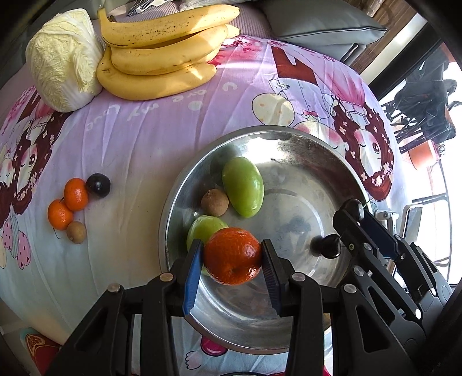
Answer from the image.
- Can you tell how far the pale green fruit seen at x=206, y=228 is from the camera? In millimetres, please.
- I'd estimate 142 millimetres.
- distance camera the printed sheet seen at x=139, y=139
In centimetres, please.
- That's 17.8 centimetres.
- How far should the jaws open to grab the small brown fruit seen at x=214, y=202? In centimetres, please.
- Somewhere near 2.5 centimetres.
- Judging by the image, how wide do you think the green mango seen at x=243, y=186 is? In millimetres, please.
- Approximately 36 millimetres.
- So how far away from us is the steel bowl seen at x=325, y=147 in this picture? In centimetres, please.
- The steel bowl seen at x=325, y=147 sits about 17.3 centimetres away.
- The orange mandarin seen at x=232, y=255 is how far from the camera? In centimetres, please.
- It's roughly 10.2 centimetres from the lens.
